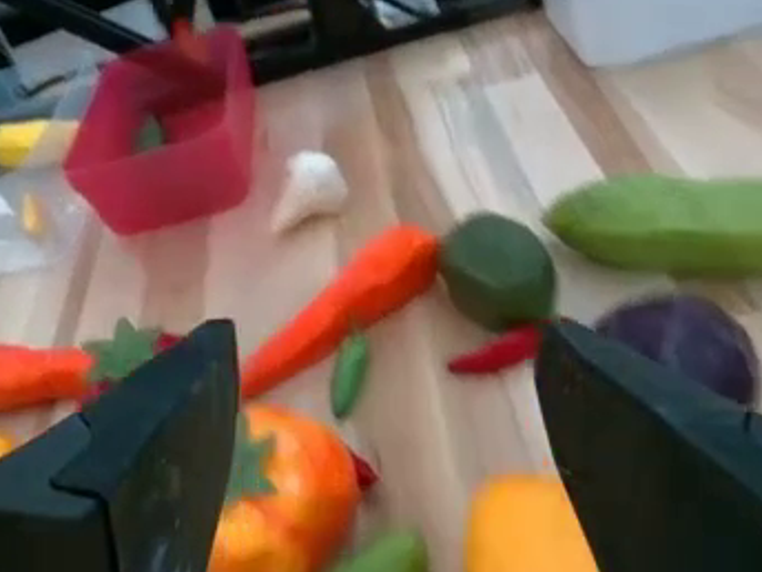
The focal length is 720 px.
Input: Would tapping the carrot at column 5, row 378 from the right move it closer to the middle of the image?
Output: no
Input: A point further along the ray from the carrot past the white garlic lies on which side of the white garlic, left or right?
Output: right
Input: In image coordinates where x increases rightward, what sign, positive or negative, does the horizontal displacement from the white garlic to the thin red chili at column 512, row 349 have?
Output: positive
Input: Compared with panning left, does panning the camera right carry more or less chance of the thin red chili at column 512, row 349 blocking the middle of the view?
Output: more
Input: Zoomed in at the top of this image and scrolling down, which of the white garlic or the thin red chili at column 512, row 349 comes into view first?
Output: the white garlic
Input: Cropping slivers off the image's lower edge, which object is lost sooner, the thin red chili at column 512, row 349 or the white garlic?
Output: the thin red chili
